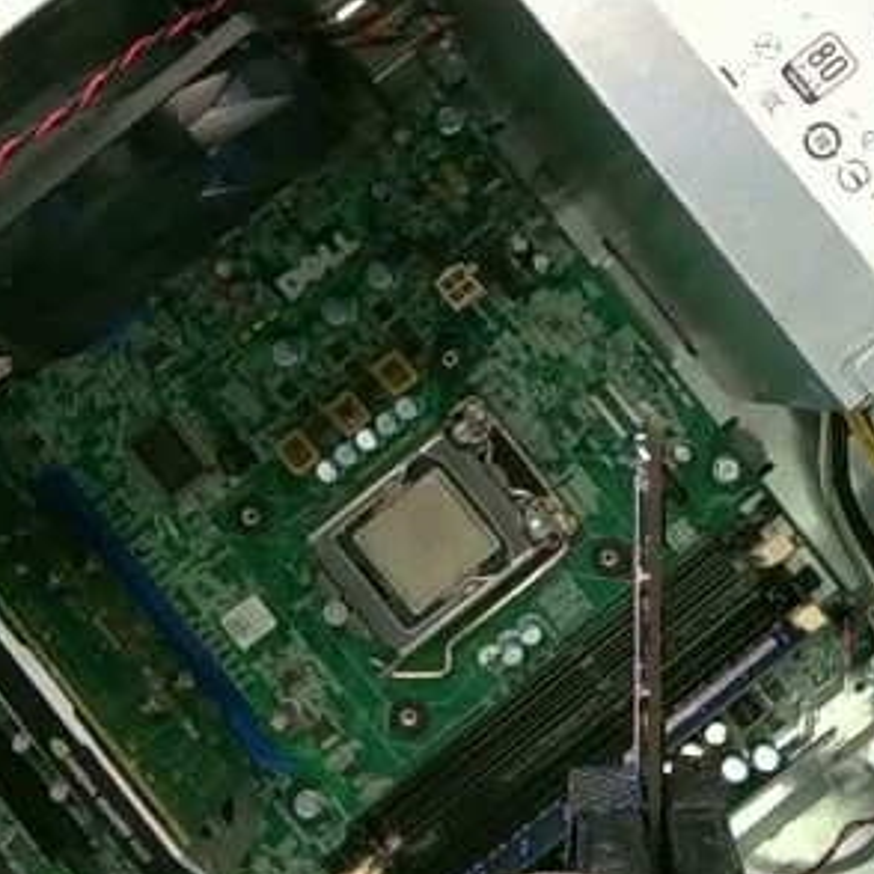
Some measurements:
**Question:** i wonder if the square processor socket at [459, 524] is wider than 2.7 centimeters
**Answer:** yes

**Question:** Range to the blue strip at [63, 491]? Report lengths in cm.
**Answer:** From the lens, the blue strip at [63, 491] is about 33.9 centimeters away.

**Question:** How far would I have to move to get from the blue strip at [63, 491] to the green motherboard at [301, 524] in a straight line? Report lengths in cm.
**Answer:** The real-world distance between the blue strip at [63, 491] and the green motherboard at [301, 524] is approximately 6.8 centimeters.

